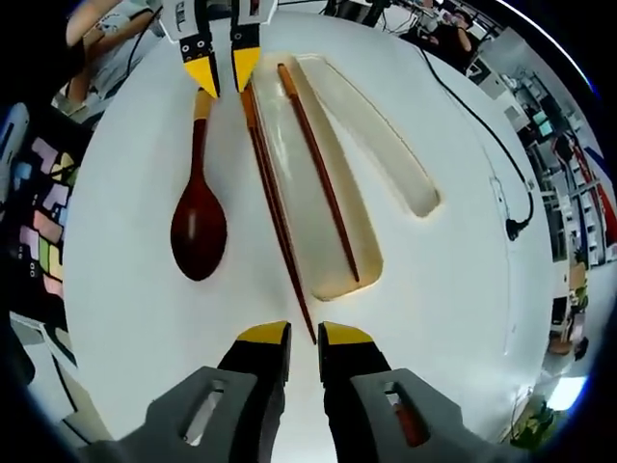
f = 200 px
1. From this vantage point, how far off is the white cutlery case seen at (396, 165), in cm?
17 cm
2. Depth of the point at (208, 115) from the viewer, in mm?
147 mm
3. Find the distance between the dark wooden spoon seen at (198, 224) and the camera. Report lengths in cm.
12 cm
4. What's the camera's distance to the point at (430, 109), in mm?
221 mm
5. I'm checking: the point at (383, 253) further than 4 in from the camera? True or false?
true
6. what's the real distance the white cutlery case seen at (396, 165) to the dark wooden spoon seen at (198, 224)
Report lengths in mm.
174 mm
